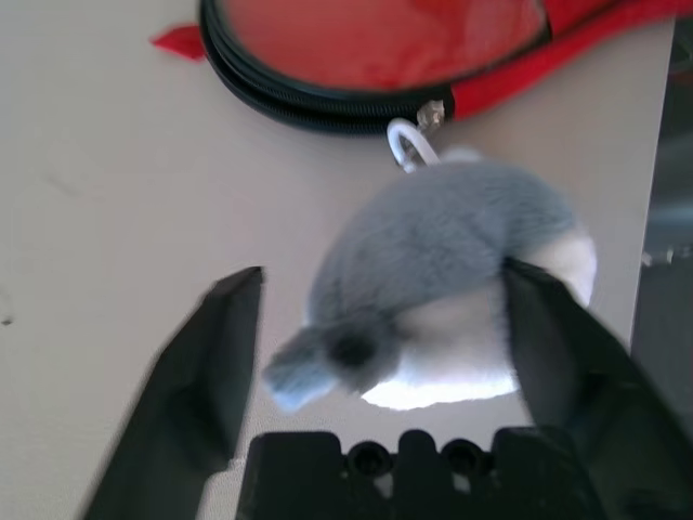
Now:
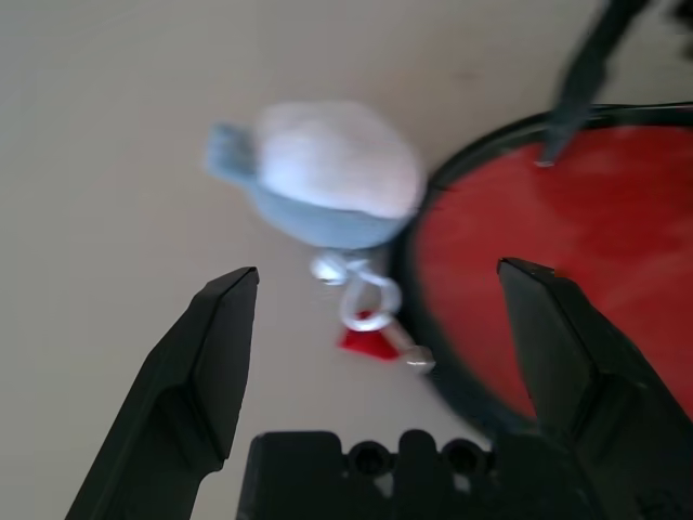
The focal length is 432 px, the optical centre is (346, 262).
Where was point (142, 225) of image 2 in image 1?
out of view
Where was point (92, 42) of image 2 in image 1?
out of view
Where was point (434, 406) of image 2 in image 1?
[220, 85]
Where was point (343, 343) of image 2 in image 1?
[154, 43]
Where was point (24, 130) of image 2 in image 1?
out of view
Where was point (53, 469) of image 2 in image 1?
out of view
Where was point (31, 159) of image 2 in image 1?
out of view
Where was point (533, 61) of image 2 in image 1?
out of view
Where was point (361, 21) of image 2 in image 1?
out of view
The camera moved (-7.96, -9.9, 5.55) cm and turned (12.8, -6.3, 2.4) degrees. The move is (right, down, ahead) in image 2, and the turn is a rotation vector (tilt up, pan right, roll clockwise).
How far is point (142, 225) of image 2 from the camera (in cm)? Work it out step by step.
Match in image 1: out of view, so can't triangulate
Depth ≈ 27.5 cm
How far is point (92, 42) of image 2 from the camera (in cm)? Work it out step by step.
Match in image 1: out of view, so can't triangulate
Depth ≈ 43.4 cm
